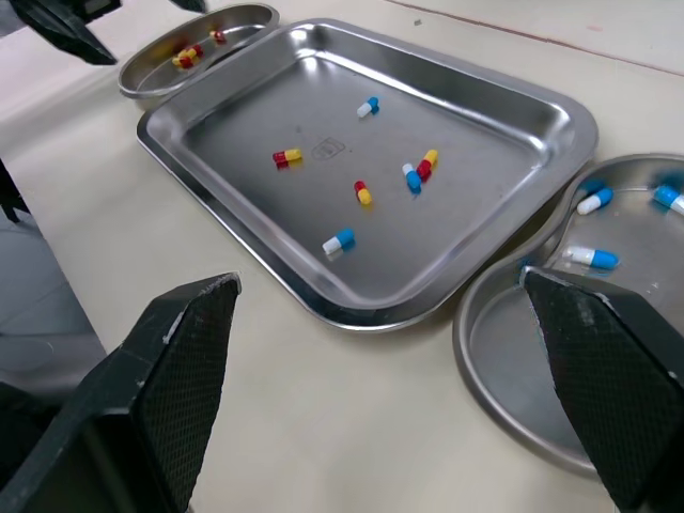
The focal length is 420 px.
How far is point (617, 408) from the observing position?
6.9 cm

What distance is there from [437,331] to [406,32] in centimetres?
31.1

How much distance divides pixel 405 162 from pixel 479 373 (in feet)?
0.531

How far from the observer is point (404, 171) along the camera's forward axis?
0.275 metres

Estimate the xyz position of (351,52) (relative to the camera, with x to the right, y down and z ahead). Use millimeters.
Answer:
(8, -186, 374)

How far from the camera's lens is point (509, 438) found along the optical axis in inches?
6.56

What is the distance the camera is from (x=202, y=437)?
0.248ft

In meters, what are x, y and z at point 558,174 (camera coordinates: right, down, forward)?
(0.116, -0.045, 0.222)

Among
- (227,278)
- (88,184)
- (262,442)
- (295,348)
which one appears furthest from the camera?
(88,184)

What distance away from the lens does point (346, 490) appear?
0.168m

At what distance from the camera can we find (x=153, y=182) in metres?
0.324

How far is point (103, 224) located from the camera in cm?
30.3

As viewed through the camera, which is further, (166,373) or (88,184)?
(88,184)

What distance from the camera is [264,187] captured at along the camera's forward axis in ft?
0.974

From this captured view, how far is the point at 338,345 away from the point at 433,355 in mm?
46

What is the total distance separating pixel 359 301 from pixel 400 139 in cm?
13.9

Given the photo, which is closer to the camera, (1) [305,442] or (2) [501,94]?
(1) [305,442]

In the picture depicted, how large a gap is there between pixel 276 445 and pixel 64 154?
0.346 meters

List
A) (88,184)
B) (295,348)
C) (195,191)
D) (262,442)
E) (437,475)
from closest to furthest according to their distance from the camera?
(437,475), (262,442), (295,348), (195,191), (88,184)

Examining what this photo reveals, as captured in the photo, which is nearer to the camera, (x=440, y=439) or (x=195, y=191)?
(x=440, y=439)

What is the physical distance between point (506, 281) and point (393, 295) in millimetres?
56

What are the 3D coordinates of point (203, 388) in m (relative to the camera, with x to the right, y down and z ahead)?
(-0.026, 0.024, 0.077)

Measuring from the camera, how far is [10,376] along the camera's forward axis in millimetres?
433
